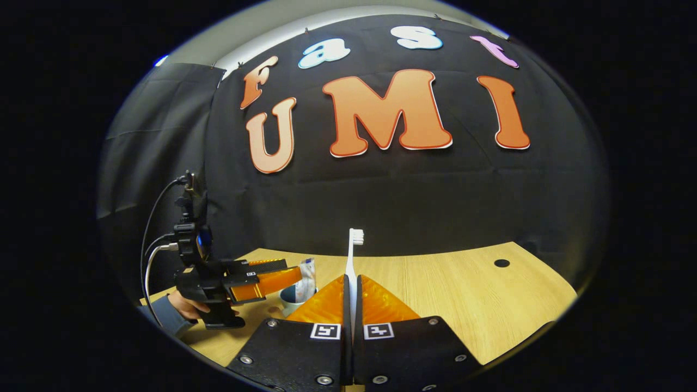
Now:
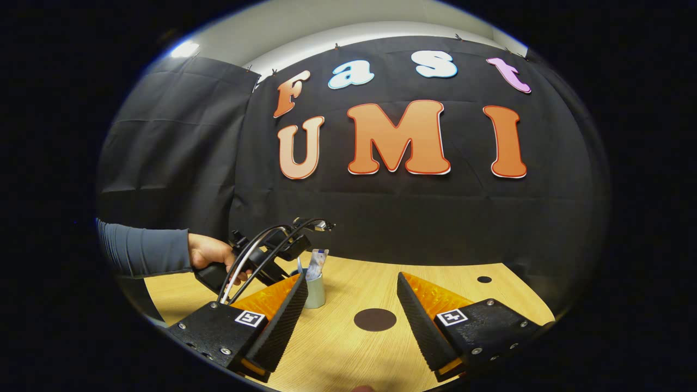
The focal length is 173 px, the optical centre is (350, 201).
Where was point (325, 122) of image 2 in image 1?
[298, 103]
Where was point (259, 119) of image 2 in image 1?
[226, 114]
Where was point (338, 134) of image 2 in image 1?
[314, 114]
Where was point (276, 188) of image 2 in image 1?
[252, 186]
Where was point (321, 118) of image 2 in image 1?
[293, 100]
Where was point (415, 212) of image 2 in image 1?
[417, 194]
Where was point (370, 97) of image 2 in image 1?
[347, 72]
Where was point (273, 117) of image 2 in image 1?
[240, 108]
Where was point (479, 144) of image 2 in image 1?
[478, 113]
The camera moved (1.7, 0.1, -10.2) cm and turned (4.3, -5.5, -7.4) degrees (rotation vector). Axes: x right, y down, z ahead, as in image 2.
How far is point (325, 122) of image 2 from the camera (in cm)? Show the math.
Match in image 1: (298, 103)
Lens distortion: too large to triangulate
Estimated depth ~ 65.5 cm
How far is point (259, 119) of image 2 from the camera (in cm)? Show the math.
Match in image 1: (226, 114)
Lens distortion: too large to triangulate
Estimated depth ~ 79.5 cm
